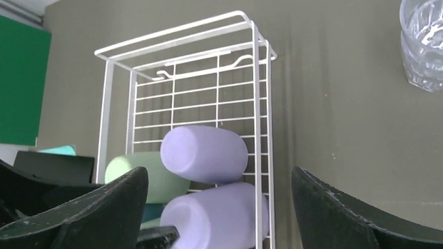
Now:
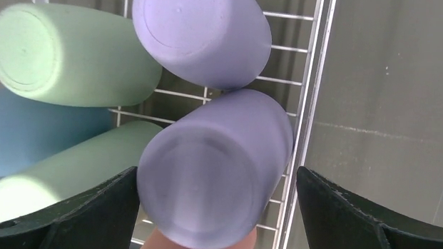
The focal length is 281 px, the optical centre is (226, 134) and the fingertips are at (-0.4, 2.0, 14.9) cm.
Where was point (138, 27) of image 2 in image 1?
[162, 158]
